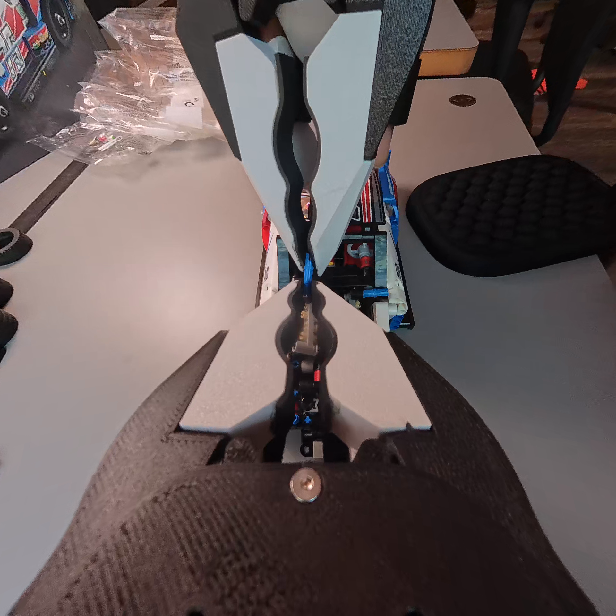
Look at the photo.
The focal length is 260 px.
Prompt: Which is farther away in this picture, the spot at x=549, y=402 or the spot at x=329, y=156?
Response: the spot at x=549, y=402

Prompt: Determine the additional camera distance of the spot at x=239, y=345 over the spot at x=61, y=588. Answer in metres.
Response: ~0.048m

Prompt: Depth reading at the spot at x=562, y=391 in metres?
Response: ~0.174m

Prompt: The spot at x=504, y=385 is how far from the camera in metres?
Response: ~0.178m

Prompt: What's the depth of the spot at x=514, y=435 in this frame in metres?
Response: ~0.162m

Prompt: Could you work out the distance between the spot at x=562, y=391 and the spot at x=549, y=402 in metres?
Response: ~0.013m

